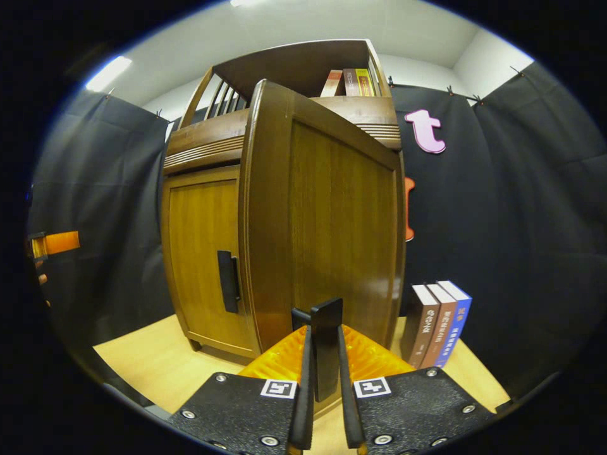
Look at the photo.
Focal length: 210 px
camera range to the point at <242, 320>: 41.3 centimeters.
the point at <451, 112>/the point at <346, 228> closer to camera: The point at <346, 228>.
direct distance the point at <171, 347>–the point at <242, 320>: 40.4 centimeters.
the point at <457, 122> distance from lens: 72.3 centimeters.
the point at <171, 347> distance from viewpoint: 47.3 centimeters.
